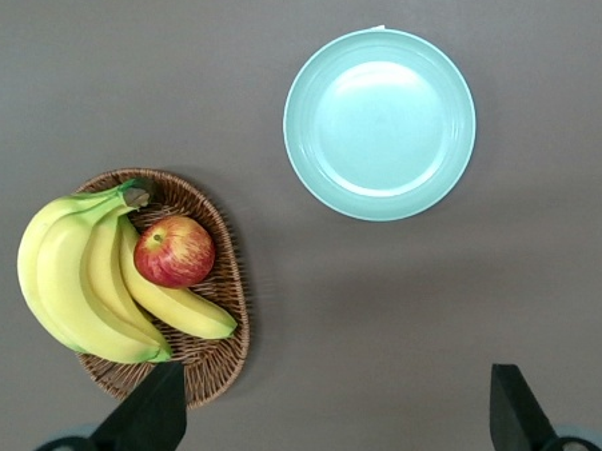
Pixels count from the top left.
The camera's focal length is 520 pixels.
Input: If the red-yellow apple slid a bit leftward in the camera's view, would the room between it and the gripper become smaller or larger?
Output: larger
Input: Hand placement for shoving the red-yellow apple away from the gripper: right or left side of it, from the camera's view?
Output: right
